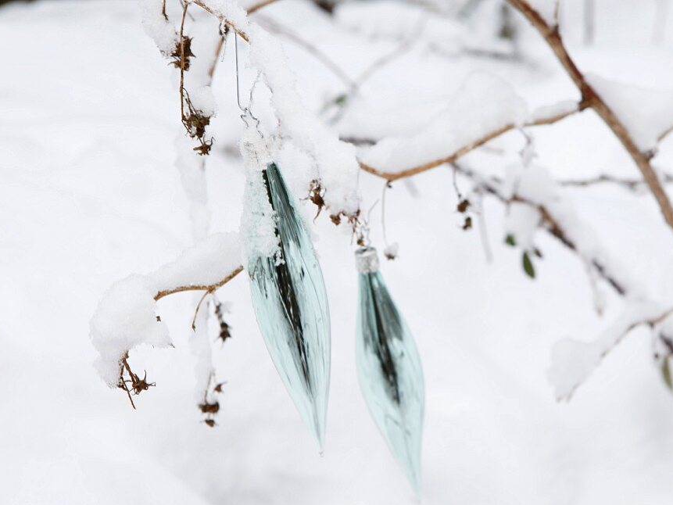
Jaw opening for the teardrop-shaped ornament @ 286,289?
3 cm

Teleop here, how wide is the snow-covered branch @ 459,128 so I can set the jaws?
3 cm

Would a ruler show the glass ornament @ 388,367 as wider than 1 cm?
Yes

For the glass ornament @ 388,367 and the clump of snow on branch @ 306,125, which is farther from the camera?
The glass ornament

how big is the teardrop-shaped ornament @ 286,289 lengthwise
13 cm

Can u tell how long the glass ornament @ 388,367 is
12 cm

